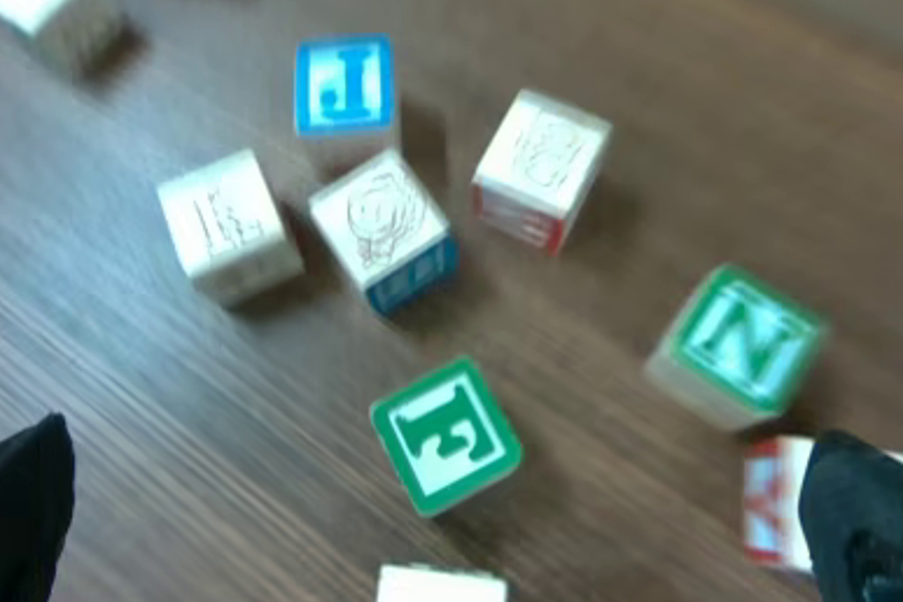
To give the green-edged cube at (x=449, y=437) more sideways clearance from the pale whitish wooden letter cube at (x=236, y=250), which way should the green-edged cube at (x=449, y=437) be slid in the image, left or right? right
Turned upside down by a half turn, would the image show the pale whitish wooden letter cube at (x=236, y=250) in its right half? yes
